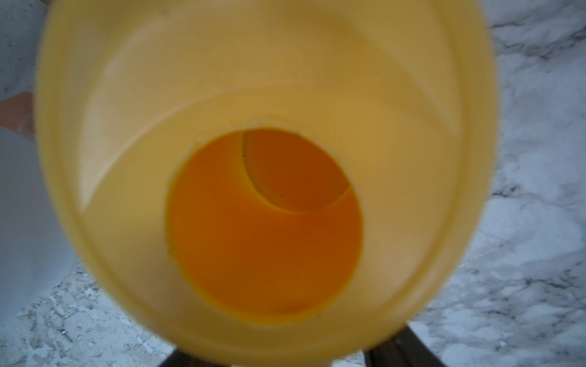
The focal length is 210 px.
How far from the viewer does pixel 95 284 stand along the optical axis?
0.190 m

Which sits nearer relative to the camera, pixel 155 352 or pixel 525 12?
pixel 525 12

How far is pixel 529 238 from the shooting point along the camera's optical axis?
0.485ft

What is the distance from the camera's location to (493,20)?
133 millimetres

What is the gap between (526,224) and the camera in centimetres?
14.7

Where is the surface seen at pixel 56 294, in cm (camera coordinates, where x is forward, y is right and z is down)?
(19.6, -22.6, 10.0)

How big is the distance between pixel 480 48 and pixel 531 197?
4.07 inches

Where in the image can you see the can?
(254,95)

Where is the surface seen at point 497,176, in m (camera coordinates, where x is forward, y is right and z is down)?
(0.145, 0.144, -0.004)

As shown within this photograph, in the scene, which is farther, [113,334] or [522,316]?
[113,334]

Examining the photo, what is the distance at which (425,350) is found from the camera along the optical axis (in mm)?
63

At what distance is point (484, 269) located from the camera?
0.154m

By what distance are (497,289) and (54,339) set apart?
15.73 inches

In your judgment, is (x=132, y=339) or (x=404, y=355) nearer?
(x=404, y=355)

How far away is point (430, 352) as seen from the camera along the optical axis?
0.062m

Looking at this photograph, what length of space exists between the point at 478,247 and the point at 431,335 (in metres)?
0.075

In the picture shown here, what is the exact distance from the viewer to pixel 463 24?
0.108 meters

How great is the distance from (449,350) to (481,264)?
71 mm
